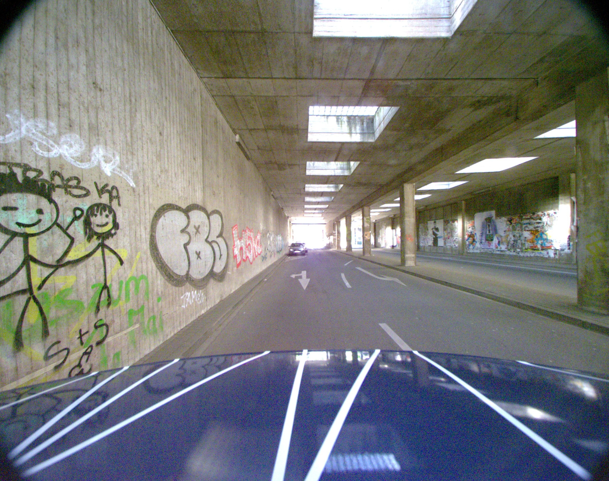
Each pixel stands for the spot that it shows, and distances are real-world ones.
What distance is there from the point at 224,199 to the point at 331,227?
107 feet

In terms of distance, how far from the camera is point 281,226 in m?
20.5

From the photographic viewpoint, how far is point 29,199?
166 cm

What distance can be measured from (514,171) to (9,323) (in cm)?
1612

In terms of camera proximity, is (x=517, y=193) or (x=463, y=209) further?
(x=463, y=209)

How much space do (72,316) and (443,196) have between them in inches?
825

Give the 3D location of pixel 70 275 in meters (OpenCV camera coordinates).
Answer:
(-2.15, 0.30, 1.95)

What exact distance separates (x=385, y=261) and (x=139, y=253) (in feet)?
44.9

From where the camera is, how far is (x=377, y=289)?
7.02 meters

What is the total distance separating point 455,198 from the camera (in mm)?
18405

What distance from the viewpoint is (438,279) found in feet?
25.3

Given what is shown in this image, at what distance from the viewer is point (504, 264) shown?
496 inches

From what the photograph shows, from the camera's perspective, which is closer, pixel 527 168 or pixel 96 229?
pixel 96 229

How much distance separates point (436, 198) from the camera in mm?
18075

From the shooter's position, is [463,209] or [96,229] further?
[463,209]

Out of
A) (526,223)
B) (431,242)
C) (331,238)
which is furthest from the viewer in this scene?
(331,238)

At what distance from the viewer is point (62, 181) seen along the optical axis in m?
1.91

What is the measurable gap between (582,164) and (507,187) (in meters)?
13.0

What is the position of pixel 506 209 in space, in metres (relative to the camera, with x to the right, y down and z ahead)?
(13.19, -2.22, 14.04)

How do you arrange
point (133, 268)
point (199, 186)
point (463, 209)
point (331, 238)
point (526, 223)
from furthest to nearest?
point (331, 238)
point (463, 209)
point (526, 223)
point (199, 186)
point (133, 268)

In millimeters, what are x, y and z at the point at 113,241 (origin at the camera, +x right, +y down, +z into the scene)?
(-2163, -20, 2407)

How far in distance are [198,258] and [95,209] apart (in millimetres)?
2181

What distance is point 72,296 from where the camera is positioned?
6.47 feet
